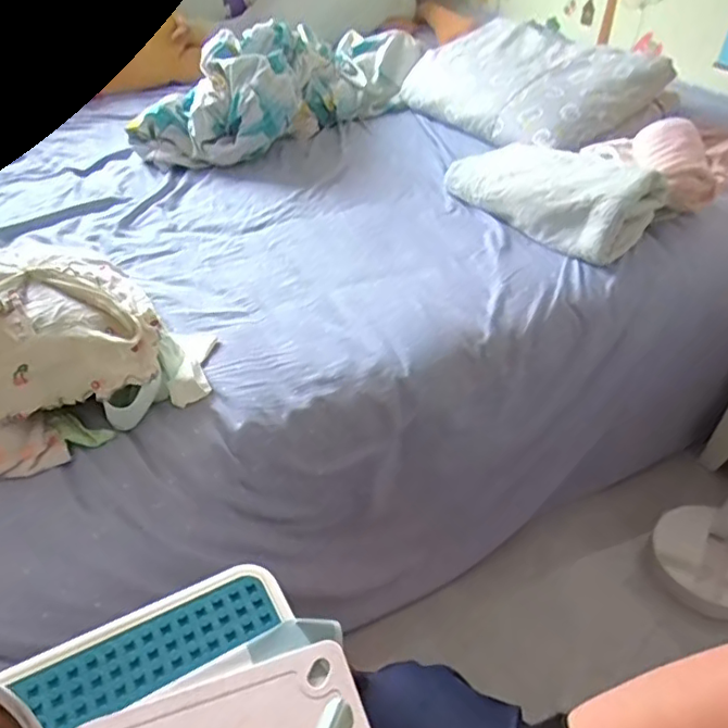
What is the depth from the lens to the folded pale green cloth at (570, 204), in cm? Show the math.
Edge pixels: (453, 163), (642, 236)
Physical size across the view ≈ 35.0 cm
Size in pixels = sqrt((642 - 453)^2 + (236 - 163)^2) = 203 px
Focal length ≈ 630 px
Depth = focal length * physical size / size in pixels = 630 * 35.0 / 203 = 108.6 cm
